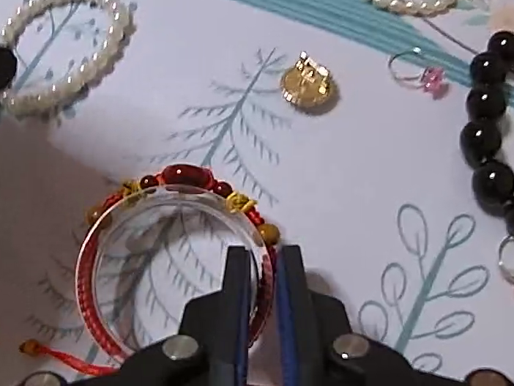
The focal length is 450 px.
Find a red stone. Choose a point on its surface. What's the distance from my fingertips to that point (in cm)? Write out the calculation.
Where the fingertips would meet: pixel (265, 265), depth ≈ 12.9 cm
Red stone: pixel (180, 174), depth ≈ 13.4 cm
Forward = object depth - fingertip depth = 13.4 - 12.9 = 0.5 cm
Right of the fingertips ≈ -2.6 cm
Down from the fingertips ≈ -2.7 cm
Total distance = √(forward² + right² + down²) = √(0.5² + (-2.6)² + (-2.7)²) = 3.8 cm
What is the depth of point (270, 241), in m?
0.126
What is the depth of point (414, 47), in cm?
16.9
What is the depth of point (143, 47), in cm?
18.1
